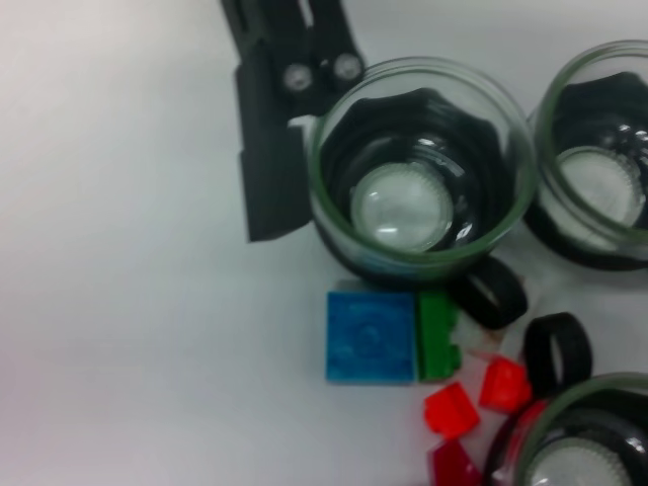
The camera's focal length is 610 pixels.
The point at (x=614, y=367) — depth? about 231 millimeters
Which one is closer up, the point at (x=485, y=261) or the point at (x=509, y=65)? the point at (x=485, y=261)
Range to the point at (x=618, y=237)? about 201 millimeters
So how far is the point at (x=618, y=237) from the point at (x=614, y=367)? about 58 millimeters
Is the gap between the camera and the point at (x=100, y=233) smaller than 100 millimeters? Answer yes or no. no
